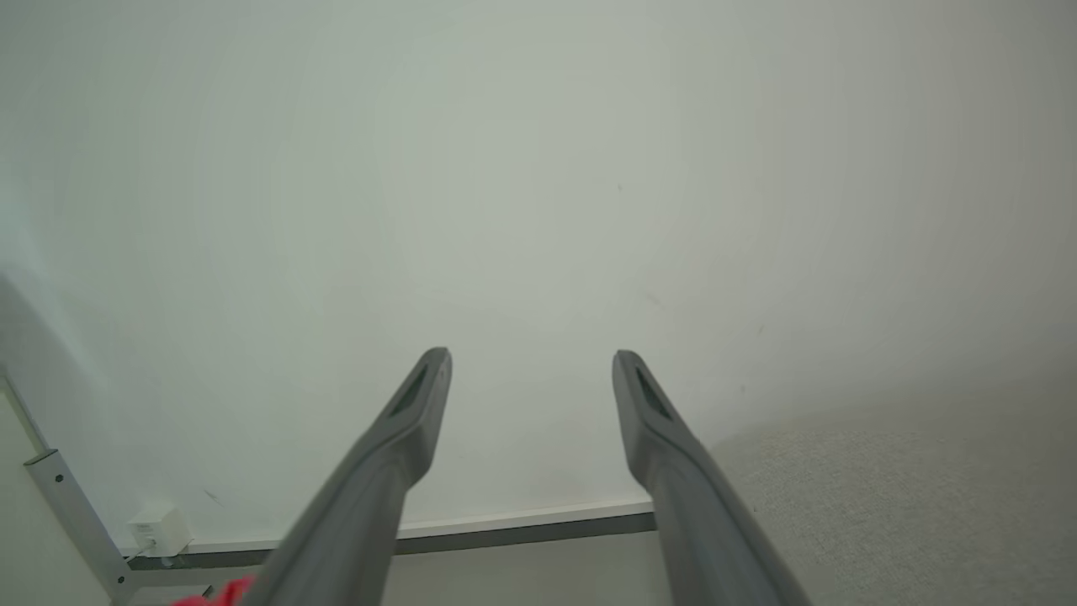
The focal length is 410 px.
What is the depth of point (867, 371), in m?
0.623
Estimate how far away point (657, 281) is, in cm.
60.4
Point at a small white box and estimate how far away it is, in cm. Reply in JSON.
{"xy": [158, 528], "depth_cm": 78.5}
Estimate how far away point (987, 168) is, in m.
0.513
